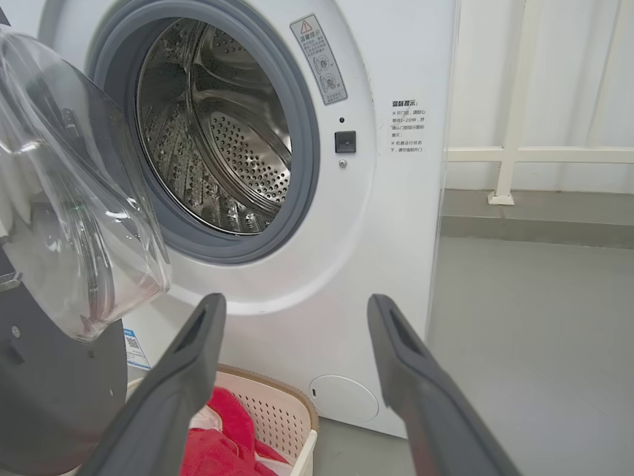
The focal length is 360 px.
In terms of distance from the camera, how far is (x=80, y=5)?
430 mm

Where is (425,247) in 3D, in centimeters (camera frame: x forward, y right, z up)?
(40.3, 11.6, -1.1)

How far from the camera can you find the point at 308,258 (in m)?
0.481

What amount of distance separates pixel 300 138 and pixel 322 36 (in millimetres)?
98

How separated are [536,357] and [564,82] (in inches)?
34.98

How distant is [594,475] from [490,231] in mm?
779

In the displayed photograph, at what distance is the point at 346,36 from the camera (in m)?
0.356

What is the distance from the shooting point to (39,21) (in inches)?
17.15

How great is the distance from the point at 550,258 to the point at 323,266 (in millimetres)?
867

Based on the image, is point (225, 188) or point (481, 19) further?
point (481, 19)

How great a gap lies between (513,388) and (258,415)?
1.532 ft

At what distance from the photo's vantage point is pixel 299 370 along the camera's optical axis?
0.555 metres

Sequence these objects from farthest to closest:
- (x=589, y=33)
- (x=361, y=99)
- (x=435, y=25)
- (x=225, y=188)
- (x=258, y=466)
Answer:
1. (x=589, y=33)
2. (x=225, y=188)
3. (x=258, y=466)
4. (x=361, y=99)
5. (x=435, y=25)

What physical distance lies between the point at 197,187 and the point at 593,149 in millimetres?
1172

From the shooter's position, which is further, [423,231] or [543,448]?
[543,448]

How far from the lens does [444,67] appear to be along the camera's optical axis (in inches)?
13.05

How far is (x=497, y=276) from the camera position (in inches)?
39.20

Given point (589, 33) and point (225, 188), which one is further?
point (589, 33)

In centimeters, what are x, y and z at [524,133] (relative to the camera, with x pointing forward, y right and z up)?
(125.4, 66.8, 33.4)

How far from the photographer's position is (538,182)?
4.336 feet

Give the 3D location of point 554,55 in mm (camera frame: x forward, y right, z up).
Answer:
(1157, 696, 535)

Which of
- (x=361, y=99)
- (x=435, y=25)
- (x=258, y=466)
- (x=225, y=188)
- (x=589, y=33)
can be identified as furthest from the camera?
(x=589, y=33)

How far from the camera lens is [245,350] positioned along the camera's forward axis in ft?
1.893
